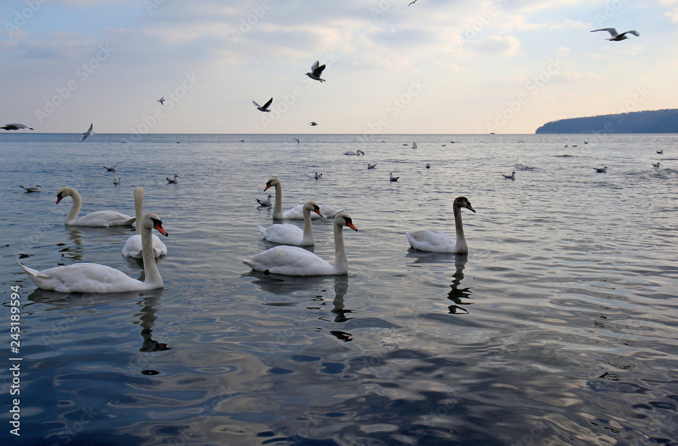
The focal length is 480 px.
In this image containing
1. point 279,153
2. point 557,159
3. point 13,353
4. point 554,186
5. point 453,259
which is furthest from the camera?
point 279,153

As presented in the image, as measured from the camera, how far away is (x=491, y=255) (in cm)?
919

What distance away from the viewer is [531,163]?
41.2 metres

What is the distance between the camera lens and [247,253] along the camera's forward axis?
31.0 feet

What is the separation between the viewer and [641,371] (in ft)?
15.0

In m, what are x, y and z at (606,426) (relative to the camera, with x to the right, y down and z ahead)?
(2.08, 1.58, 3.71)

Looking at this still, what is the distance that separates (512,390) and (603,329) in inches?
83.4

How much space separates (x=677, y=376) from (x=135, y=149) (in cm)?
8035

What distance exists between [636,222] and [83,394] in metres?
13.2

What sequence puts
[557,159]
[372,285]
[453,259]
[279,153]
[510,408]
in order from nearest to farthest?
[510,408], [372,285], [453,259], [557,159], [279,153]

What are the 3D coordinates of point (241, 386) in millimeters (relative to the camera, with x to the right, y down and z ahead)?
(-869, 1462, 4250)

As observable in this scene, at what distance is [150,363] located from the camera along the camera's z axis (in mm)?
4641

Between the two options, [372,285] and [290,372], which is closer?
[290,372]

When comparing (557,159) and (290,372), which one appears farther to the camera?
(557,159)

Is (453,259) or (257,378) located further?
(453,259)

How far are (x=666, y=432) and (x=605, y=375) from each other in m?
0.88

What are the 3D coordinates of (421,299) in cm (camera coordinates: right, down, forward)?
(116, 108, 670)

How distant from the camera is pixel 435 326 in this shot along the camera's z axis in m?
5.70

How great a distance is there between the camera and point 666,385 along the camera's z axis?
4.30 metres

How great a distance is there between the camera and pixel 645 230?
11.4 m

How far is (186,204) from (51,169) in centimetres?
2171

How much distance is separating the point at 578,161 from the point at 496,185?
2318cm

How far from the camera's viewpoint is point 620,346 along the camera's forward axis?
5113mm
